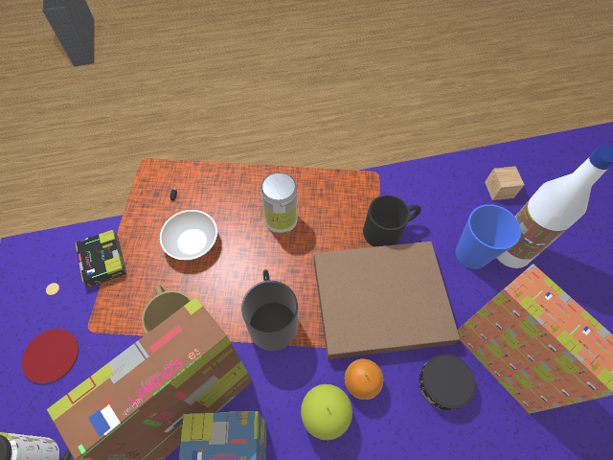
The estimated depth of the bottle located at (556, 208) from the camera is 0.660 meters.
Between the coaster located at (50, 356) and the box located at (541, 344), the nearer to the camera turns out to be the box.
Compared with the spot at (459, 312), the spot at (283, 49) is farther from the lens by 1.285 meters.
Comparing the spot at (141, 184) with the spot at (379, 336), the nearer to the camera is the spot at (379, 336).
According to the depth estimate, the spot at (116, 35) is 2.096 meters from the camera.
